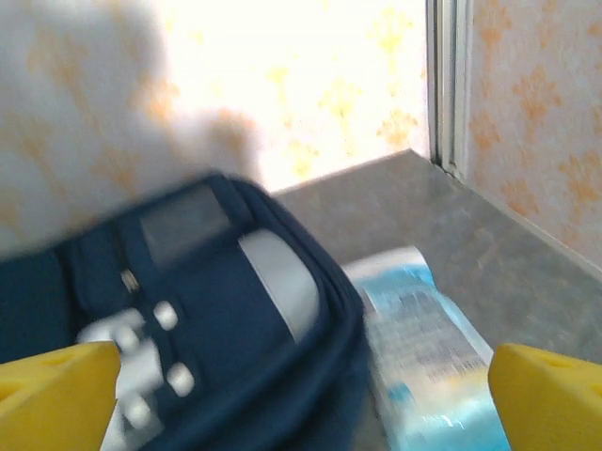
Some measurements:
Which is closer: pixel 119,263, the blue-and-white packet near 428,348?
Answer: The blue-and-white packet near 428,348.
Can you see whether the student bag near 188,310 or pixel 110,384 is farther from the camera?
Answer: The student bag near 188,310.
Let me know the depth of pixel 354,23. I need it in mm. Roughly is fine.
Answer: 423 millimetres.
Need depth of pixel 454,45 from the camera. I need it in mm. Roughly is fine.
Answer: 434 millimetres.
Which is closer to where the photo was taken from, pixel 213,75 or pixel 518,239?
Answer: Pixel 518,239.
Need depth of pixel 489,247 from the camera. I need it in mm. Roughly is fine.
Answer: 340 millimetres.
